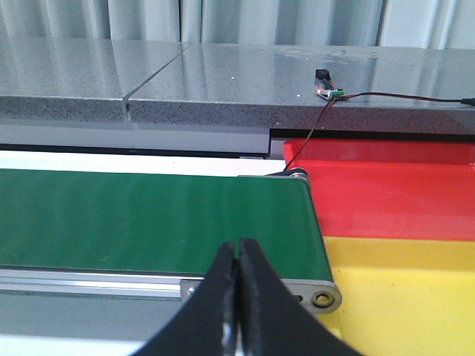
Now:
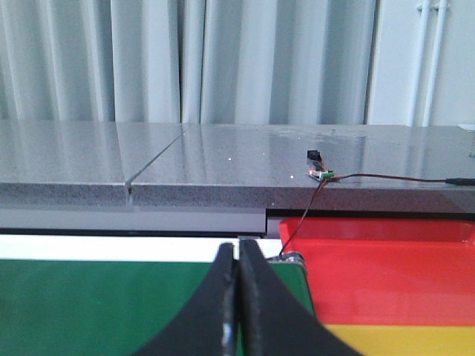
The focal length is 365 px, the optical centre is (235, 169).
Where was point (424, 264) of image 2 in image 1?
[428, 185]
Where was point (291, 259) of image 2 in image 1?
[295, 174]
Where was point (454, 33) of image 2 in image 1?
out of view
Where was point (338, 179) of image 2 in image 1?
[347, 98]
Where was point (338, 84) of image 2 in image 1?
[351, 0]
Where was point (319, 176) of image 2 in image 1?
[328, 95]
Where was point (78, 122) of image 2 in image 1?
[71, 39]
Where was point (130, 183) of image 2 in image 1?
[128, 99]
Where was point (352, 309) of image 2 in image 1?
[353, 225]
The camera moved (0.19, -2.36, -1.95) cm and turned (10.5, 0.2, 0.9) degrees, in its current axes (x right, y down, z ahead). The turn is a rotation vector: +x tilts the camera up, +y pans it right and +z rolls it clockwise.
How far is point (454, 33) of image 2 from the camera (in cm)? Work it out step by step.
Same point in image 1: out of view, so can't triangulate
Depth by eye ≈ 106.4 cm
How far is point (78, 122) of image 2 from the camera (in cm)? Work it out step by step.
Same point in image 1: (71, 39)
Lens distortion: small
Corrected for the turn = (71, 39) rotated by (-10.5, -0.2, -0.9) degrees = (76, 113)
Parallax in y = 113 - 122 = -9 px, too small to triangulate
Depth by eye ≈ 115.2 cm
